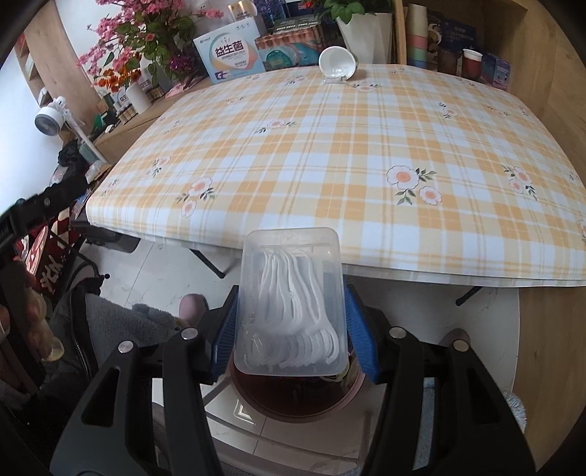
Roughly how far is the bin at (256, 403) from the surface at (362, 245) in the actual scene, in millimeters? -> 344 millimeters
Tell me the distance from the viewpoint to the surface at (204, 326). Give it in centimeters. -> 8.0 centimeters
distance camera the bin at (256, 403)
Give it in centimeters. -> 32.2 centimeters
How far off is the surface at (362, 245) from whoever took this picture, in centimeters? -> 20.6 centimeters
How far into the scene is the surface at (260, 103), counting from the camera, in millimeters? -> 420 millimeters
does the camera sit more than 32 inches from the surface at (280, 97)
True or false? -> false
